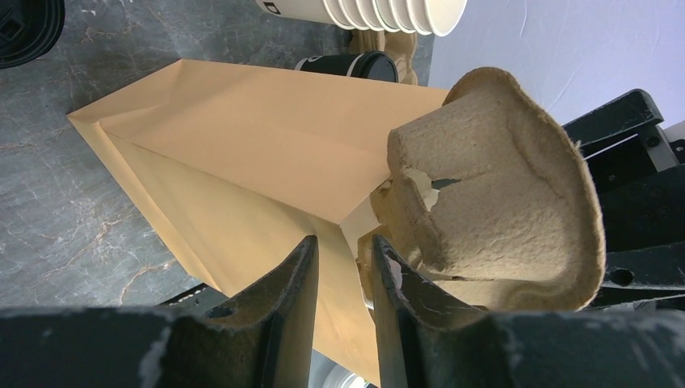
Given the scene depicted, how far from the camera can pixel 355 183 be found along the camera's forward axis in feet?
0.494

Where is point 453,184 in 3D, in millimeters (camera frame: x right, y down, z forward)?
(38, -4, 126)

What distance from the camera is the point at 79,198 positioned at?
295mm

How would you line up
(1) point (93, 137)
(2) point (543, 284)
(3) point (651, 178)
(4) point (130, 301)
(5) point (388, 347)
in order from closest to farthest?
1. (5) point (388, 347)
2. (2) point (543, 284)
3. (3) point (651, 178)
4. (1) point (93, 137)
5. (4) point (130, 301)

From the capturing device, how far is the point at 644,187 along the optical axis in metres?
0.185

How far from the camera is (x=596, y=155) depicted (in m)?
0.216

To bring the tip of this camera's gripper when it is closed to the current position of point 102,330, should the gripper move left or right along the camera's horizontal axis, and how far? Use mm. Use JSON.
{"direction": "left", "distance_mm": 21}

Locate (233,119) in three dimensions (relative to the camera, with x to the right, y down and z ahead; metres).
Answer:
(-0.070, -0.047, 0.213)

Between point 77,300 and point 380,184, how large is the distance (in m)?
0.325

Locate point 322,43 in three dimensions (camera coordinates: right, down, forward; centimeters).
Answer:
(-3.5, -20.9, 47.8)

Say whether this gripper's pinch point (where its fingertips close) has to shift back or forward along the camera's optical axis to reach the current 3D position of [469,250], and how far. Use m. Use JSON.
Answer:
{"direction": "back", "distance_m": 0.033}

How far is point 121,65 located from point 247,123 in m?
0.171

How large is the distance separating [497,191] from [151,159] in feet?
0.625

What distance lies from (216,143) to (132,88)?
5.44 inches

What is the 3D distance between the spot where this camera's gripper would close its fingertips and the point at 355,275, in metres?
0.017

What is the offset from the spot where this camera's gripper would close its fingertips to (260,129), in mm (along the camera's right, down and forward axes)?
(-48, -56, 50)

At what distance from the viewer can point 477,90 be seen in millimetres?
132

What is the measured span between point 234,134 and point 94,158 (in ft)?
0.589

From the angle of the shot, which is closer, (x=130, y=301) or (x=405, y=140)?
(x=405, y=140)

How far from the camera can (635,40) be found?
0.593 m

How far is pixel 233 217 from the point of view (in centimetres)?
19.0

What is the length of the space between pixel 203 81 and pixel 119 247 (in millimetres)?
186

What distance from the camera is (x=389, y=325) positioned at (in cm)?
8.1

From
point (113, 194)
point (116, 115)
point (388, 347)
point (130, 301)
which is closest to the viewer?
point (388, 347)

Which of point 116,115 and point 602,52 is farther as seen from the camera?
point 602,52

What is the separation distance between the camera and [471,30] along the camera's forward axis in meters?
0.735

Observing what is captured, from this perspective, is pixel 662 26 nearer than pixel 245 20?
No
